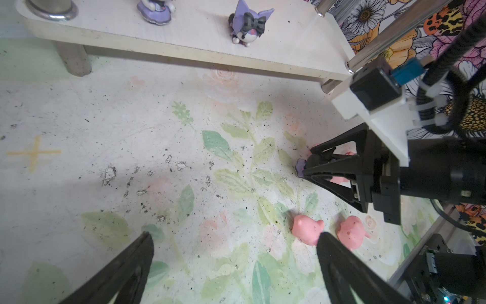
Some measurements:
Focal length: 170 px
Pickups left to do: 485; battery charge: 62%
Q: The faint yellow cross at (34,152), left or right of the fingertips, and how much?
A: 7.1 in left
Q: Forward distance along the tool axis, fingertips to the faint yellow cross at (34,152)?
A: about 2.9 in
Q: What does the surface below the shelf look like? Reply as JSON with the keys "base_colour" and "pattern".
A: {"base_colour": "whitish", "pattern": "green leaves with some faint pink shapes"}
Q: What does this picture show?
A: It shows a black robot gripper working over a leaf-patterned surface with small pink objects on it, beside a white shelf holding little purple figures.
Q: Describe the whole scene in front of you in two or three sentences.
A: A black robot gripper reaches in from the right over a pale surface with a leaf print, with a small purplish object at its jaws and two small pink objects nearby. A white shelf or low table runs along the top, holding small purple and dark figures. Colourful floral fabric is visible at the upper right, and two dark, blurry shapes stick up at the bottom edge.
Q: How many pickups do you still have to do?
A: I have 485 pickups left to do.
